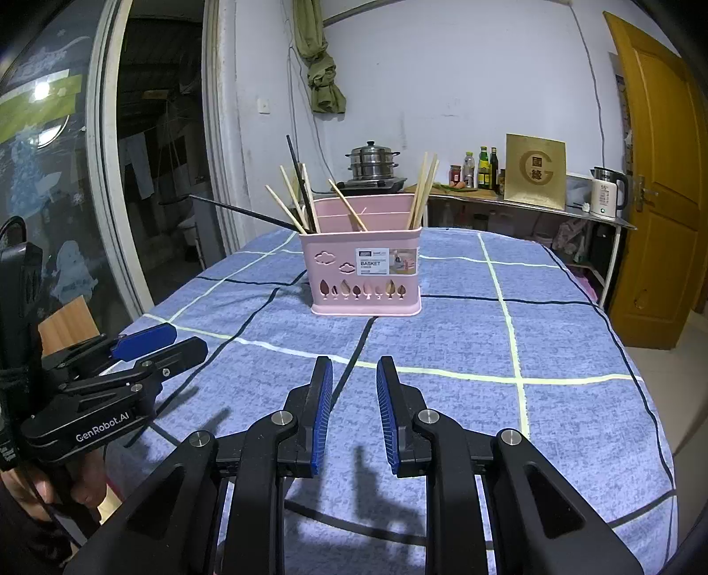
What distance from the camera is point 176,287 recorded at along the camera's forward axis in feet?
7.351

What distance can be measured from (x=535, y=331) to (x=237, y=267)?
1.825 ft

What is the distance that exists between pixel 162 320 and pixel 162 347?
0.262m

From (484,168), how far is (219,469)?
65.53 inches

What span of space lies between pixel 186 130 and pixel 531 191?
10.327 ft

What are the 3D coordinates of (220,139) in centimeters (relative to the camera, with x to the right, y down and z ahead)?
(-63.5, -75.9, 104.5)

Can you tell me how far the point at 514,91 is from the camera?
1015mm

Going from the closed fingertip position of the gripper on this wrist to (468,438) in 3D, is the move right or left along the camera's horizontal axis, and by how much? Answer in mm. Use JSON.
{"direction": "right", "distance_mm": 35}

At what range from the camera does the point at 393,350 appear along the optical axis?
0.283 metres

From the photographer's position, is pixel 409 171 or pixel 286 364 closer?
pixel 286 364

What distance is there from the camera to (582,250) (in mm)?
1121

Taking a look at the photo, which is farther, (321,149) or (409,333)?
(321,149)

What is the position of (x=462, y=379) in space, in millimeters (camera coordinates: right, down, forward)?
(103, 77, 232)

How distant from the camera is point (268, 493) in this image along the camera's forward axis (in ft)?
0.162

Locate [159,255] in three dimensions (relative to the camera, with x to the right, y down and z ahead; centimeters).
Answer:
(-247.1, -53.5, 284.4)

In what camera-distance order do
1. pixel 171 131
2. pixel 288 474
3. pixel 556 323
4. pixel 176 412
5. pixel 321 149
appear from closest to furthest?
1. pixel 288 474
2. pixel 176 412
3. pixel 556 323
4. pixel 321 149
5. pixel 171 131

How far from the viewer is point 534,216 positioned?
4.147ft

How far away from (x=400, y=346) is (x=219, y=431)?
0.661 ft

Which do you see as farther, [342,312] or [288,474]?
[342,312]

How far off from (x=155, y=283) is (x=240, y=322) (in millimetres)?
2863

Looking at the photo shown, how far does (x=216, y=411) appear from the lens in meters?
0.221

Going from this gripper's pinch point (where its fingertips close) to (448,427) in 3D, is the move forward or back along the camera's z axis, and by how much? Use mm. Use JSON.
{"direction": "back", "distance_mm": 57}

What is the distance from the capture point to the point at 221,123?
1.002 m

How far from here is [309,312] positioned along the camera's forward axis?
1.194 feet

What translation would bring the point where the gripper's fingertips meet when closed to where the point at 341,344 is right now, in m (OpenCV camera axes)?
(-0.012, 0.016, 0.168)

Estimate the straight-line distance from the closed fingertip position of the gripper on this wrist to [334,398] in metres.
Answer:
0.116

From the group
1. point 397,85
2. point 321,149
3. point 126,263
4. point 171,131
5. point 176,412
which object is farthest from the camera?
point 171,131
